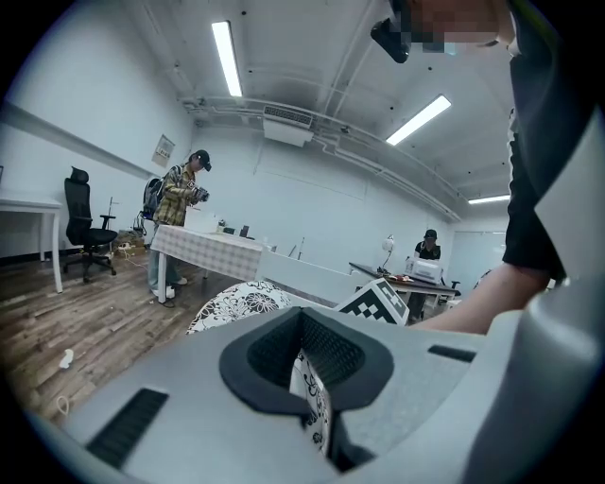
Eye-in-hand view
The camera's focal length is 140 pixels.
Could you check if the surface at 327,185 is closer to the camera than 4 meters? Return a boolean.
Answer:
True
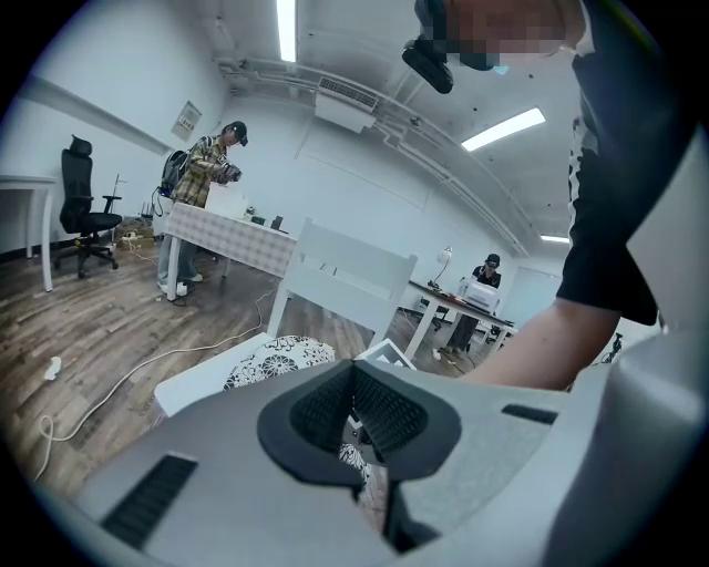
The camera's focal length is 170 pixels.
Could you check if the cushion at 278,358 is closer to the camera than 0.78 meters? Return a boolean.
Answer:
True
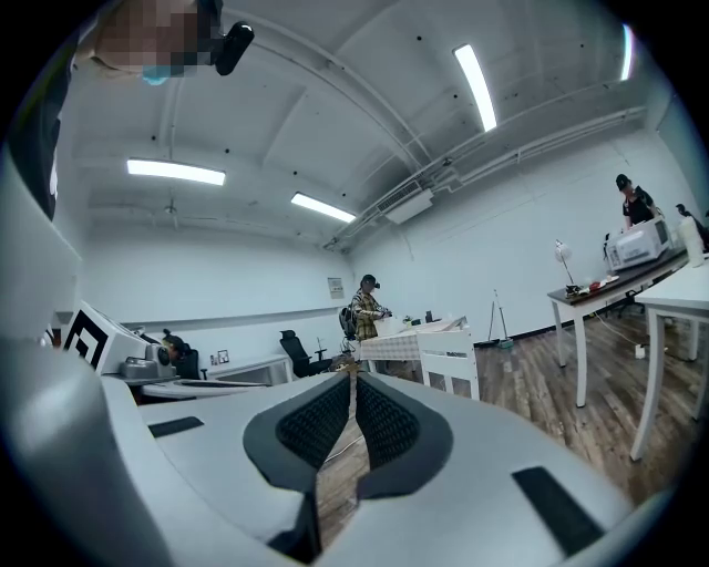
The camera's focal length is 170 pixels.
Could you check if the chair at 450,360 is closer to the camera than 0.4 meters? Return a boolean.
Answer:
False
